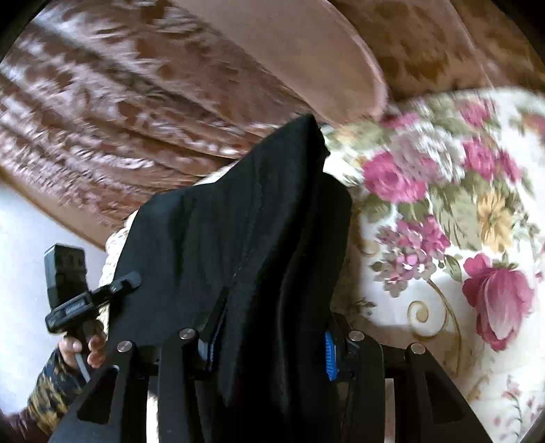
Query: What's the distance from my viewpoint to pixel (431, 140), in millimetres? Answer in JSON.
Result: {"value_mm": 153}
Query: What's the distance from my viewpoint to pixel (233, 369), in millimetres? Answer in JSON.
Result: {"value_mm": 70}
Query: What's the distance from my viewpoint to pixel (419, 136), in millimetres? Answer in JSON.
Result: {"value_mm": 163}
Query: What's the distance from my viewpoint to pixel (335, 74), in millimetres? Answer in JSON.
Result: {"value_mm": 180}
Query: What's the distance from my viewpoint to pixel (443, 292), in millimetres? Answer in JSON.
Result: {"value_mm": 102}
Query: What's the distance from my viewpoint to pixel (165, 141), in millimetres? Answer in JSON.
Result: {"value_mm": 354}
